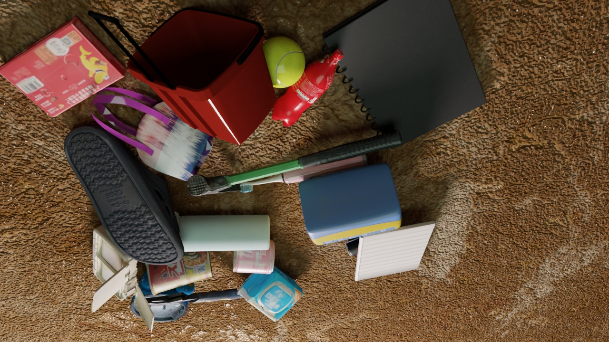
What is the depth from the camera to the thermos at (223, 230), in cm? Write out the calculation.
Opposite edges: (179, 233), (270, 233)
Physical span across the line of sight ≈ 16.5 cm
Apparent span = 270 - 179 = 91 px
Focal length ≈ 440 px
Depth = focal length × physical span / apparent span = 440 × 16.5 / 91 = 79.8 cm
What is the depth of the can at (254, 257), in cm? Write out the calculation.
Opposite edges: (233, 258), (275, 257)
Physical span across the line of sight ≈ 8.1 cm
Apparent span = √((275 - 233)² + (258 - 257)²) = 42 px
Depth = focal length × physical span / apparent span = 440 × 8.1 / 42 = 84.9 cm
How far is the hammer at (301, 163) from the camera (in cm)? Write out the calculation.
Opposite edges: (188, 188), (401, 140)
Physical span across the line of sight ≈ 33.6 cm
Apparent span = √((401 - 188)² + (188 - 140)²) = 218 px
Depth = focal length × physical span / apparent span = 440 × 33.6 / 218 = 67.8 cm
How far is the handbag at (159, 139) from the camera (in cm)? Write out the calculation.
Opposite edges: (98, 92), (201, 167)
Physical span across the line of sight ≈ 18.3 cm
Apparent span = √((201 - 98)² + (167 - 92)²) = 127 px
Depth = focal length × physical span / apparent span = 440 × 18.3 / 127 = 63.4 cm
